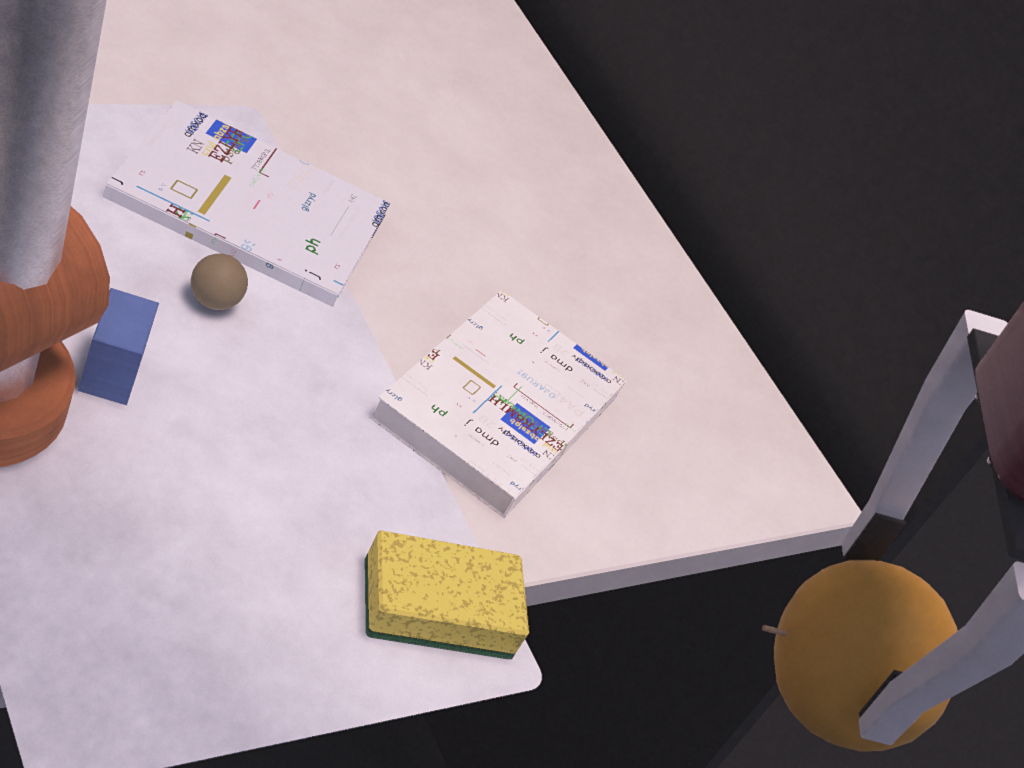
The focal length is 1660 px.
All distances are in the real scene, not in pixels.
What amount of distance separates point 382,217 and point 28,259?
1.345ft

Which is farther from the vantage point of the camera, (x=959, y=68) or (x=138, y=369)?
(x=959, y=68)

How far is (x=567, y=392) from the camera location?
1.218m

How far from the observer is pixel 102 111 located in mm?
1279

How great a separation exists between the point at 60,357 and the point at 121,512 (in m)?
0.107

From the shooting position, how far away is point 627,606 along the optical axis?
5.284 ft

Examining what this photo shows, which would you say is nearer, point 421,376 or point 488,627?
point 488,627

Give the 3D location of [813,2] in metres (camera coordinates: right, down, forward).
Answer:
(0.241, -0.305, 1.327)

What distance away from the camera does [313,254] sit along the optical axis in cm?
123.5

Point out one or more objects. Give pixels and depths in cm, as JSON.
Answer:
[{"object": "ball", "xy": [219, 281], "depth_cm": 114.8}, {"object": "book", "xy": [498, 402], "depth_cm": 118.4}]

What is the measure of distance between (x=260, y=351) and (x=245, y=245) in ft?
0.311

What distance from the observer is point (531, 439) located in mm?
1170

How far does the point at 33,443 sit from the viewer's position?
3.325ft

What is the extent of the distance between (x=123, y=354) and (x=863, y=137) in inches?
23.61

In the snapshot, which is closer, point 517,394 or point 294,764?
point 517,394

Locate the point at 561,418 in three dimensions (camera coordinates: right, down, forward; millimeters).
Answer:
(36, 25, 1197)

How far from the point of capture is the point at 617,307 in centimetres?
134.7

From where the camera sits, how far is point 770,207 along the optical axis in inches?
54.74
